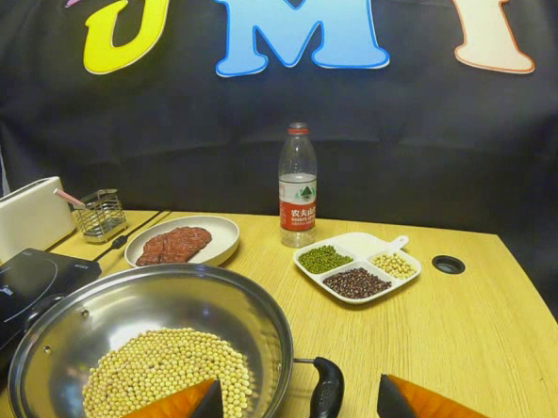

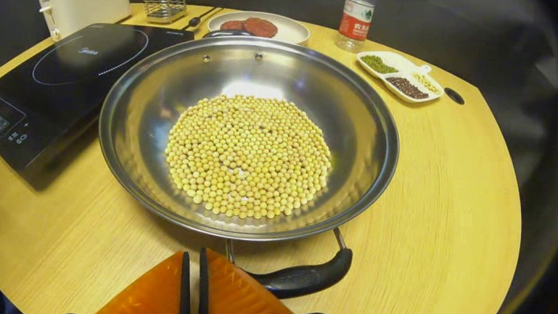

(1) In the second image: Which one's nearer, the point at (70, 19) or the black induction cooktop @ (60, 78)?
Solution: black induction cooktop @ (60, 78)
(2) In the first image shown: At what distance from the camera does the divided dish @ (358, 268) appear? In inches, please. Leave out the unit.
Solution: 15.8
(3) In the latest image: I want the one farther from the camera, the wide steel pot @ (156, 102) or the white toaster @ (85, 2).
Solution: white toaster
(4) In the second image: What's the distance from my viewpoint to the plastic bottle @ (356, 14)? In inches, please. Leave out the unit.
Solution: 16.8
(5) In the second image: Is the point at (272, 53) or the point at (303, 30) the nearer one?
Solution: point at (272, 53)
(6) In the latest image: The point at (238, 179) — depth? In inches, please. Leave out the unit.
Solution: 9.1
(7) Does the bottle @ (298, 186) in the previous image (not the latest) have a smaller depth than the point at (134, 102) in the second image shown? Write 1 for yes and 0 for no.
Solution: 0
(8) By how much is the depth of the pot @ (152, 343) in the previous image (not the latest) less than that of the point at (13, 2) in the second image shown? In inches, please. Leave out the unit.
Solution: 5.6
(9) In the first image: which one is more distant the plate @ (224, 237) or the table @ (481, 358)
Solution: plate
